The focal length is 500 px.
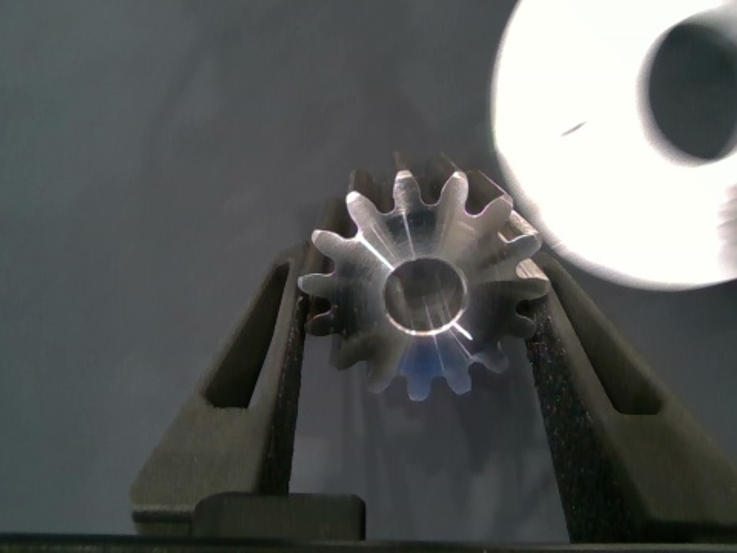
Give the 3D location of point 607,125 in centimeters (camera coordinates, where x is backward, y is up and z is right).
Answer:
(-17.4, 5.3, 8.4)

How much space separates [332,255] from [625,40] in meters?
0.142

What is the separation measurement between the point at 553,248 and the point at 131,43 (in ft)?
0.550

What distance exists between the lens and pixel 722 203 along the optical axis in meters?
0.176

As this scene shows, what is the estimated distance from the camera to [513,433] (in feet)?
0.652

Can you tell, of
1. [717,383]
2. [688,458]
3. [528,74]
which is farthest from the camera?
[717,383]

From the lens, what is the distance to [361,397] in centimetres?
19.6

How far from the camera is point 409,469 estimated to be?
7.89 inches

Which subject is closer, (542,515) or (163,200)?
(163,200)

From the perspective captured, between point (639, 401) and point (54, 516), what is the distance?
0.223 m

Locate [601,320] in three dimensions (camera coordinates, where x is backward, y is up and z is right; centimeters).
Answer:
(-9.3, -0.8, 4.3)

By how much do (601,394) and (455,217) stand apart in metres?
0.040

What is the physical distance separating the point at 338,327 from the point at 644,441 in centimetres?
5.7

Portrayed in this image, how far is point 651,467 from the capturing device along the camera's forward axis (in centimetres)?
6.9

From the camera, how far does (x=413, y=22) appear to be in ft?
0.575

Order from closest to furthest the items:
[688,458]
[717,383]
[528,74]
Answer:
1. [688,458]
2. [528,74]
3. [717,383]

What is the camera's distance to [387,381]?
0.339 feet

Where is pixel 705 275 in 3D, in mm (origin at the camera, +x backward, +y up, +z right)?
(-176, 0, 120)

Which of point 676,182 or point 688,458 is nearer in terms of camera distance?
point 688,458

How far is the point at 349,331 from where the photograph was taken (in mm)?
102

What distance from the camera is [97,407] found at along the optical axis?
0.194 meters
